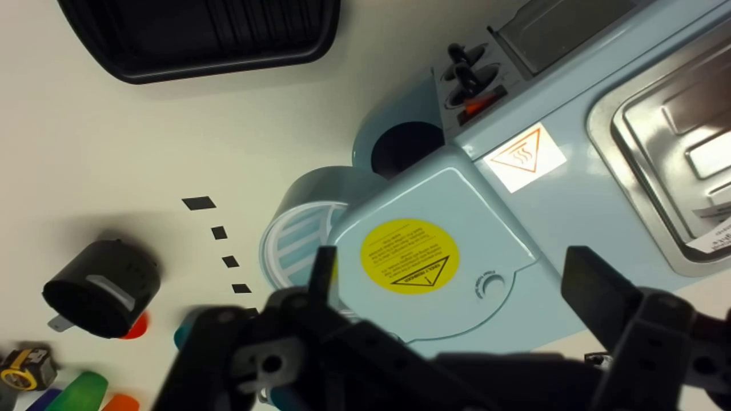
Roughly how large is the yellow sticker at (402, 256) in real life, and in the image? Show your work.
True size ~ 6.6 cm
Edges: (361, 256), (458, 256)
Size in pixels = 458 - 361 = 97 px
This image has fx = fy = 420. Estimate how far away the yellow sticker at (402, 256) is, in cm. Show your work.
Distance = focal length * true size / size in pixels = 420 * 6.6 / 97 = 28.6 cm
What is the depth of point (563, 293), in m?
0.160
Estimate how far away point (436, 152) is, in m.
0.246
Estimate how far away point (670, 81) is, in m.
0.211
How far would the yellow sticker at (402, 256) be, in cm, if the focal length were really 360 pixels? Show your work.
Distance = focal length * true size / size in pixels = 360 * 6.6 / 97 = 24.5 cm
